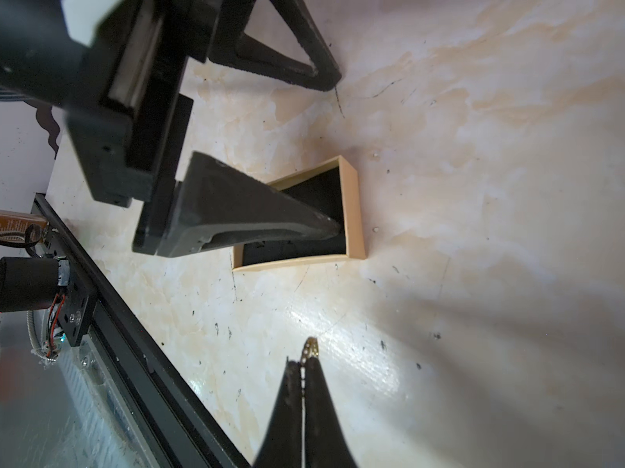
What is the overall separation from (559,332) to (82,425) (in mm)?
418

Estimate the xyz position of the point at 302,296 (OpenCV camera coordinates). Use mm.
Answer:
(-6, 36, 163)

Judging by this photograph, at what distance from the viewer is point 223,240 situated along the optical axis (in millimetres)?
123

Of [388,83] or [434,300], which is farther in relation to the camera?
[388,83]

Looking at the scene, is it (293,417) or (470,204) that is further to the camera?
(470,204)

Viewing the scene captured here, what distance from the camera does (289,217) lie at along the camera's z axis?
3.99 inches

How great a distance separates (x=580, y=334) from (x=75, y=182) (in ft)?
1.925

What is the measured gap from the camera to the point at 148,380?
23.4 centimetres

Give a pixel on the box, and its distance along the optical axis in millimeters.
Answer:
[352, 210], 137 millimeters

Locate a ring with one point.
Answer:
(312,346)

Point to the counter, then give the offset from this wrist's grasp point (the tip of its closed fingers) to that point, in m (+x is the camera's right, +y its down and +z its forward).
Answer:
[507,202], offset (0.086, -0.060, 0.018)

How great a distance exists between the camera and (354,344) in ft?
0.469

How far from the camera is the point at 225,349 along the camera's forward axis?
0.629 ft

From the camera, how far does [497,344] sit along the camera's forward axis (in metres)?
0.112

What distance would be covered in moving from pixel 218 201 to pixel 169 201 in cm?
2.3

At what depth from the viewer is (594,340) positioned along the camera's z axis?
0.098 m

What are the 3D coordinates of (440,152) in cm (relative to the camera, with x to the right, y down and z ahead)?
(6.3, -3.8, 13.1)

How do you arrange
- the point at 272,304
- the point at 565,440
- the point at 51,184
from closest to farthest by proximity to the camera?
the point at 565,440, the point at 272,304, the point at 51,184

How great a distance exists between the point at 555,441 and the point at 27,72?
0.700ft

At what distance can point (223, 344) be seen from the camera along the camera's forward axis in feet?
0.637
